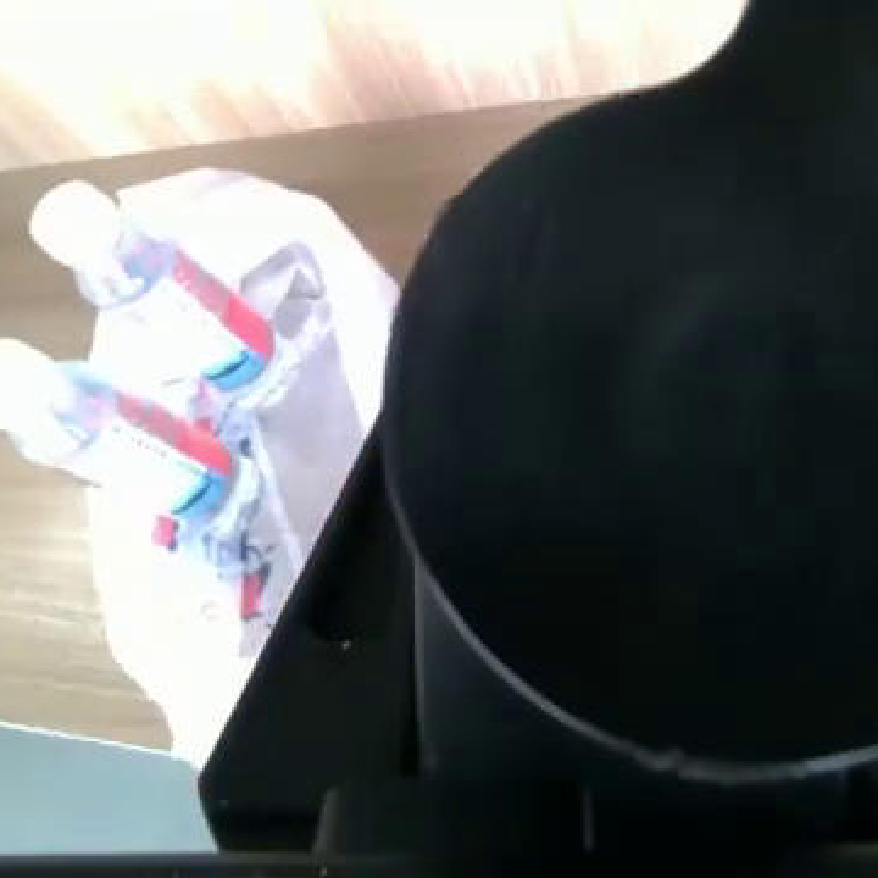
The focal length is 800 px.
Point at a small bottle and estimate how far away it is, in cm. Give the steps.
Position in the image: (93, 430)
Opposite edges: (81, 475), (125, 393)
Size in pixels = √((125 − 81)² + (475 − 393)²) = 93 px
True size ≈ 4.7 cm
Depth = focal length × true size ÷ size in pixels = 800 × 4.7 ÷ 93 = 40.4 cm
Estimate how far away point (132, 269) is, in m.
0.42
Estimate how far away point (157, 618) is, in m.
0.46
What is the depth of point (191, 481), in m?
0.45
